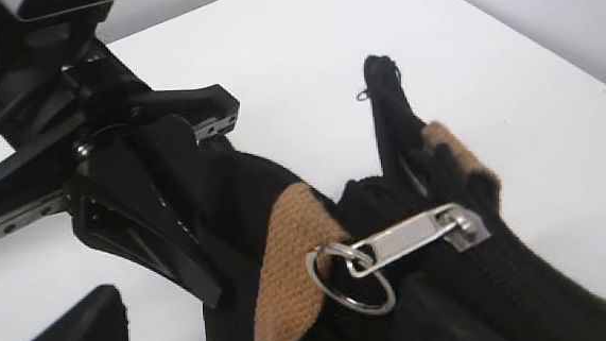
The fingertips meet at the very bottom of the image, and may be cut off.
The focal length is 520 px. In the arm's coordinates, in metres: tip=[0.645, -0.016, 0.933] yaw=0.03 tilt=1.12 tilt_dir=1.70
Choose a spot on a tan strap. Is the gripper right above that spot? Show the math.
Tan strap: at (282, 269)
Where the gripper would land: below the picture
Offset right in the picture ≈ 0.003 m
Offset up in the picture ≈ 0.026 m
Picture right, in the arm's axes = (cos(yaw), sin(yaw)) = (cos(0.03), sin(0.03)) = (1.000, 0.030)
Picture up, in the arm's axes = (-sin(yaw), cos(yaw)) = (-0.030, 1.000)
Move = offset right × picture right + offset up × picture up = 0.003 × (1.000, 0.030) + 0.026 × (-0.030, 1.000) = (0.002, 0.026) m
Goal = tip + move = (0.645, -0.016) + (0.002, 0.026) = (0.647, 0.010) m
Length of the move = √(0.002² + 0.026²) = 0.026 m
Lined up (within 0.02 m)? 0.026 ≥ 0.02, so no
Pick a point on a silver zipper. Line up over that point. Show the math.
Silver zipper: at (410, 239)
Where the gripper would land: below the picture
Offset right in the picture ≈ 0.035 m
Offset up in the picture ≈ 0.016 m
Picture right, in the arm's axes = (cos(yaw), sin(yaw)) = (cos(0.03), sin(0.03)) = (1.000, 0.030)
Picture up, in the arm's axes = (-sin(yaw), cos(yaw)) = (-0.030, 1.000)
Move = offset right × picture right + offset up × picture up = 0.035 × (1.000, 0.030) + 0.016 × (-0.030, 1.000) = (0.035, 0.017) m
Goal = tip + move = (0.645, -0.016) + (0.035, 0.017) = (0.680, 0.001) m
Length of the move = √(0.035² + 0.017²) = 0.039 m
Lined up to begin with (within 0.02 m)? 0.039 ≥ 0.02, so no
